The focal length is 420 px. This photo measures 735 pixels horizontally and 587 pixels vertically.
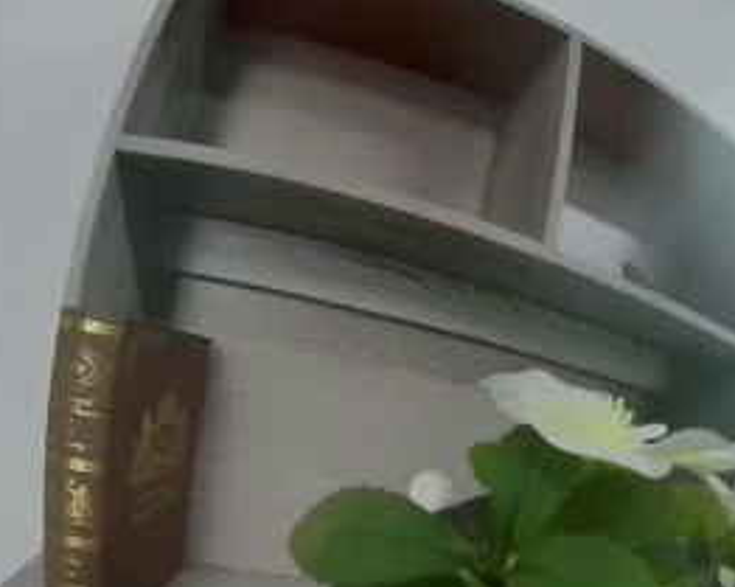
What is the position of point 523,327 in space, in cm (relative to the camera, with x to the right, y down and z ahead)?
(15.9, 2.9, 42.5)

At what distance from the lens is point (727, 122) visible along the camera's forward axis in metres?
0.586

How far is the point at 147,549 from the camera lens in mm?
253

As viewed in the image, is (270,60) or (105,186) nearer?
(105,186)

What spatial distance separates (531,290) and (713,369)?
0.263 m

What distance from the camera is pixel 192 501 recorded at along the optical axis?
349mm

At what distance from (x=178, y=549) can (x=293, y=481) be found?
4.92 inches

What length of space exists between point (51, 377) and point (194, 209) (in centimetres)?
19.1

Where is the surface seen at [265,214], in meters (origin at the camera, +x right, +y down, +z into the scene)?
(-0.081, -0.065, 0.353)

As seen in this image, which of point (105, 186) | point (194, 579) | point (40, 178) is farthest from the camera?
point (40, 178)

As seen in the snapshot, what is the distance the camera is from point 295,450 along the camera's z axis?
377 millimetres

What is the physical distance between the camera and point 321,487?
375mm

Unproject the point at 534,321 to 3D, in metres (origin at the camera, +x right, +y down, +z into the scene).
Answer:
(0.172, 0.023, 0.427)

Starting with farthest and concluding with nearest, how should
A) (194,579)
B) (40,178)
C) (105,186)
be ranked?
1. (40,178)
2. (194,579)
3. (105,186)

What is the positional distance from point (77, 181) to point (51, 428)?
0.276 metres

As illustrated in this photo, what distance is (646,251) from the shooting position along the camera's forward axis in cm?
49.4

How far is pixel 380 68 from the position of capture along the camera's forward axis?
45.2cm

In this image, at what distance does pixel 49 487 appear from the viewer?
19.8 cm

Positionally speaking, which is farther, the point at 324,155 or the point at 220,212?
the point at 324,155

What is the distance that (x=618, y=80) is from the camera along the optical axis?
37.8cm

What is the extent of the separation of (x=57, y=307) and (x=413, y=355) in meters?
0.346

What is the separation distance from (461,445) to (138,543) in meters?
0.313

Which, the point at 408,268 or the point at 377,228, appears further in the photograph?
the point at 408,268
